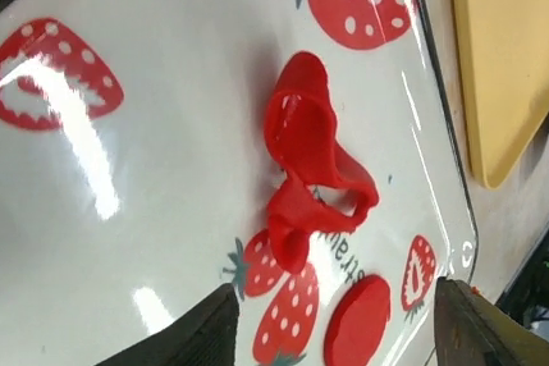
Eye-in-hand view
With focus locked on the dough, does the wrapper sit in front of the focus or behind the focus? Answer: behind the focus
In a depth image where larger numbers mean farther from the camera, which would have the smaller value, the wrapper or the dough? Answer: the dough
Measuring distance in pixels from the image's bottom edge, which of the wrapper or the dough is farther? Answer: the dough
